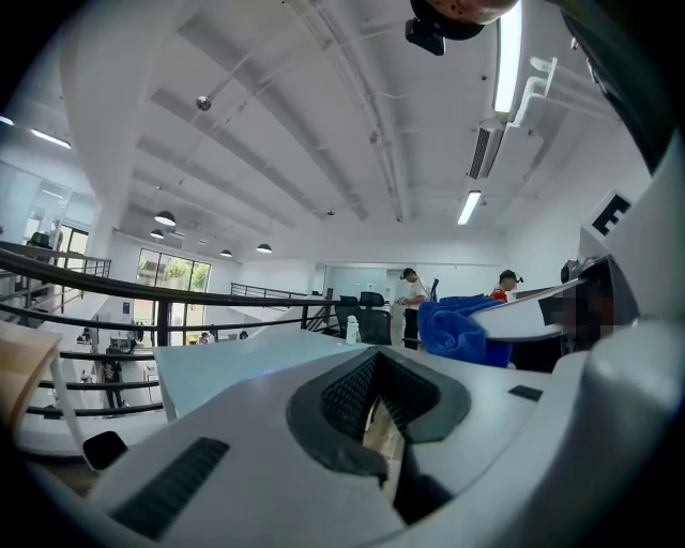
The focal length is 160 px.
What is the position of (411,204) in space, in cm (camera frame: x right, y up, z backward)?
(184.4, 173.5, -380.0)

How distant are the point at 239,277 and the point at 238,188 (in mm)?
3659

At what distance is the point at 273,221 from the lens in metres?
5.281

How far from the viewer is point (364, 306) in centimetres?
203.0

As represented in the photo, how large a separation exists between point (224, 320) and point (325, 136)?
21.850 feet

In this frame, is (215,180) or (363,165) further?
(215,180)

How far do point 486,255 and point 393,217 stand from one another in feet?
9.155

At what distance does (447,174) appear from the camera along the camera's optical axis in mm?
2529

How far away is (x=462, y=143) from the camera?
1.786 metres

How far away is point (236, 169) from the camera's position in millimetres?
3060

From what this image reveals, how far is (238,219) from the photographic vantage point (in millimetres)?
4962

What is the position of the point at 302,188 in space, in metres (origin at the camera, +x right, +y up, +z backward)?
(-0.952, 2.176, -3.910)

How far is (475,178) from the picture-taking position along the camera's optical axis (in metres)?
1.680

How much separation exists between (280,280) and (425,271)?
4.621 m

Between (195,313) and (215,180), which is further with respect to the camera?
(195,313)

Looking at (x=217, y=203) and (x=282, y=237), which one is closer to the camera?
(x=217, y=203)

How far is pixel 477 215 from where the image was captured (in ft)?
10.445

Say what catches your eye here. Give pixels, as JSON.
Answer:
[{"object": "cloth", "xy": [459, 326]}]
